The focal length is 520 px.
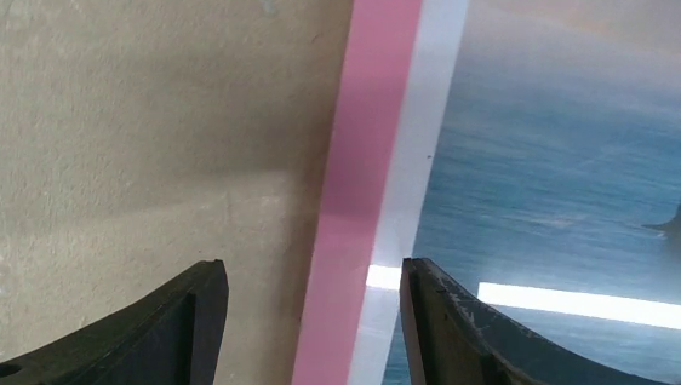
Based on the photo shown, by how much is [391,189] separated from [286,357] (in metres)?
0.080

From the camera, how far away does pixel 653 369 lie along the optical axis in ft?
0.875

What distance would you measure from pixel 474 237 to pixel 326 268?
61 mm

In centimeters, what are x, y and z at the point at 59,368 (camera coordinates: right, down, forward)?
(-4.0, 2.5, 7.4)

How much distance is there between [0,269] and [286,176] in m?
0.094

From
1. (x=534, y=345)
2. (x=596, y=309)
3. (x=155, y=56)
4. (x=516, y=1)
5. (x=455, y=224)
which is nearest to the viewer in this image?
(x=534, y=345)

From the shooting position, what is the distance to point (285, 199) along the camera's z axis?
0.184 meters

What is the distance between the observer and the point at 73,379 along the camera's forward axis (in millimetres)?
69

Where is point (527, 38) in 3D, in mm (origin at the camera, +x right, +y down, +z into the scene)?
(68, -56, 188)

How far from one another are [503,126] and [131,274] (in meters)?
0.144

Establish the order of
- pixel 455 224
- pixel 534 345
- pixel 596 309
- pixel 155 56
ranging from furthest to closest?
pixel 596 309, pixel 455 224, pixel 155 56, pixel 534 345

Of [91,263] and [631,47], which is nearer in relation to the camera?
[91,263]

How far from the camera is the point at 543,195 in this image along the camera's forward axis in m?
0.211

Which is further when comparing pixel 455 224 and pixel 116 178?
pixel 455 224

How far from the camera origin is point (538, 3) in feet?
0.607

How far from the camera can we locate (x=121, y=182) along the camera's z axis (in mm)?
164

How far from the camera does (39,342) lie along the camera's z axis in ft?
0.570

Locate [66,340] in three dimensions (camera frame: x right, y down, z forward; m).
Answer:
(-0.047, 0.025, 0.089)

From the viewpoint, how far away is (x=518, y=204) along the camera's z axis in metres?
0.210

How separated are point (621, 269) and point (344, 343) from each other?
13.1cm

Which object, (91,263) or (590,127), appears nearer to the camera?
(91,263)

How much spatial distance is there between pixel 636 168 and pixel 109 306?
0.703 ft

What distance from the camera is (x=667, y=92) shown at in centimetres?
21.1
